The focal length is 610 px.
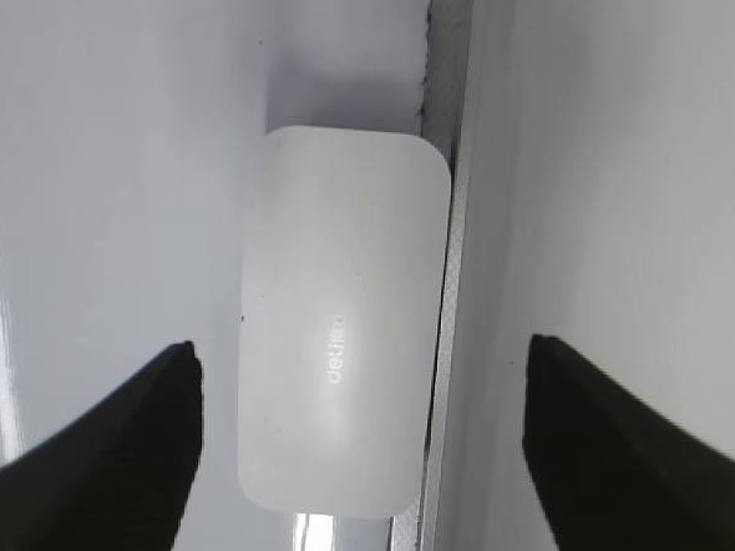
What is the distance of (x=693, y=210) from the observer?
0.218 metres

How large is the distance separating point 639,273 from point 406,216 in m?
0.095

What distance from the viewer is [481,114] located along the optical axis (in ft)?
0.691

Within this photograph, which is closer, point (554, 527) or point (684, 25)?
point (554, 527)

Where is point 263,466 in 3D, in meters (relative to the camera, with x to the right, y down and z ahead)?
(-0.035, 0.065, 0.210)

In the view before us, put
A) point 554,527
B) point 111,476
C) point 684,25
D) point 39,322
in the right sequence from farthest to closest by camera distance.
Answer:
point 39,322
point 684,25
point 554,527
point 111,476

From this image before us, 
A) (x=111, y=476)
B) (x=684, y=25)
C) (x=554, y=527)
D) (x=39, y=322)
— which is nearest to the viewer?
(x=111, y=476)

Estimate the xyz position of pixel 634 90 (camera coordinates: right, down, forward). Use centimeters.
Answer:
(9.1, -6.3, 20.7)

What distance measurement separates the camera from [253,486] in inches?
8.34

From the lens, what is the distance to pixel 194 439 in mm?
115

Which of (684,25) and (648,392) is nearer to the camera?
(684,25)

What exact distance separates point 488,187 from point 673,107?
0.219 ft

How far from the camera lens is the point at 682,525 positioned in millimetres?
66

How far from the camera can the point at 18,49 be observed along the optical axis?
8.08 inches

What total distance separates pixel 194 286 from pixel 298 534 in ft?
0.364

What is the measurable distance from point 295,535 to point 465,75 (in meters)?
0.191

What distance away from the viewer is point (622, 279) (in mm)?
226

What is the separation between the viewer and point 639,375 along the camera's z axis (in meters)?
0.237

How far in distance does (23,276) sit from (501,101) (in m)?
0.185

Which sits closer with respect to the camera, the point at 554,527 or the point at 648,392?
the point at 554,527

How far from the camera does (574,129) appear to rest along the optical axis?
0.693 ft

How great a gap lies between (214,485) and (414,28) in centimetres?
18.9

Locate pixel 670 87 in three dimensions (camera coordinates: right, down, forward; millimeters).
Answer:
(103, -63, 206)
